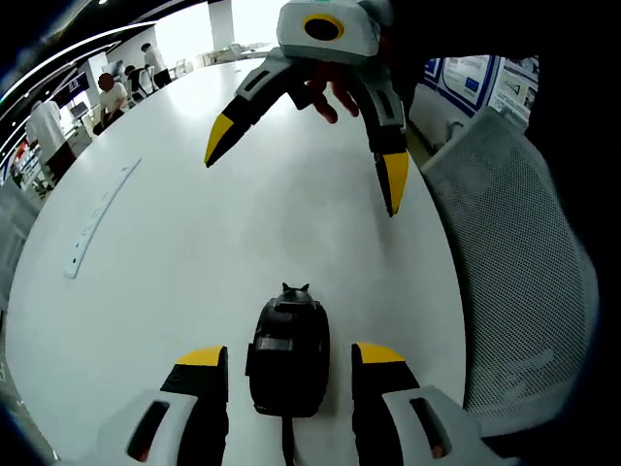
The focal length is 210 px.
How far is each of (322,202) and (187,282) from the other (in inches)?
7.36

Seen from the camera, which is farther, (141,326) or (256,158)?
(256,158)

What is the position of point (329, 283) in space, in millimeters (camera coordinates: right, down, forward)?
(30, 37, 203)

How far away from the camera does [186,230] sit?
22.9cm

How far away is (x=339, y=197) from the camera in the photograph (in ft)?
0.86

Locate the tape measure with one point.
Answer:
[288, 354]

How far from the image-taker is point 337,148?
326mm

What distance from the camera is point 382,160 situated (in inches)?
5.28

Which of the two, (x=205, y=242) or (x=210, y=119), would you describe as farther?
(x=210, y=119)

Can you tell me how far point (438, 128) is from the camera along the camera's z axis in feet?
4.30

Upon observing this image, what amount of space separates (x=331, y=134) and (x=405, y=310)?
331mm

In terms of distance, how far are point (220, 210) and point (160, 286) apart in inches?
4.76

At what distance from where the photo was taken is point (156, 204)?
25.2 centimetres

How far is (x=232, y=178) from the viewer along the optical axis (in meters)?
0.28

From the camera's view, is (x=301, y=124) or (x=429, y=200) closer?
(x=429, y=200)

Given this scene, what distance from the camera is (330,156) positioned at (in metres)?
0.31

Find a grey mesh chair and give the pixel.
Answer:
(515, 271)

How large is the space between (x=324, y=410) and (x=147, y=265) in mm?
251

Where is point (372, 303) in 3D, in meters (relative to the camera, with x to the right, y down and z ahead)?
(0.073, 0.057, 0.193)
